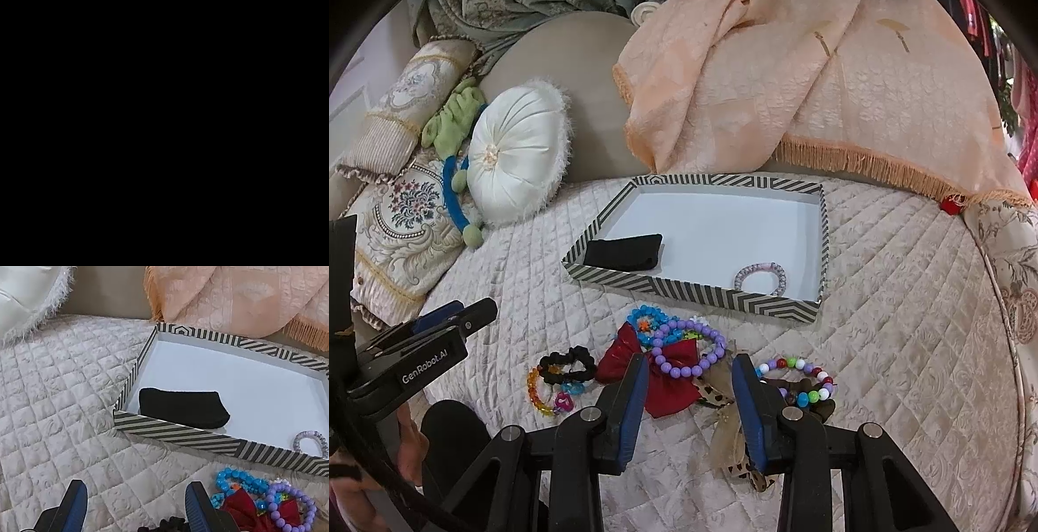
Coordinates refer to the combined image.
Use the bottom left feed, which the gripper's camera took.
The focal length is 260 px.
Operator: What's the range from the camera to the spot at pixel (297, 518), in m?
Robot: 0.222 metres
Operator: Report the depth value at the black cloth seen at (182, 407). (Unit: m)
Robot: 0.311 metres
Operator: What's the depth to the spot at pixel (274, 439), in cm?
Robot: 32.0 centimetres
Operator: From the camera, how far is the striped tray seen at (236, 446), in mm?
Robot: 279 millimetres
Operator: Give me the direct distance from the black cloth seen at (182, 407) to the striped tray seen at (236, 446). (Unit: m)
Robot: 0.079 metres
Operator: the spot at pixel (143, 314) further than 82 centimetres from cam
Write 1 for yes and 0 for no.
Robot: 0
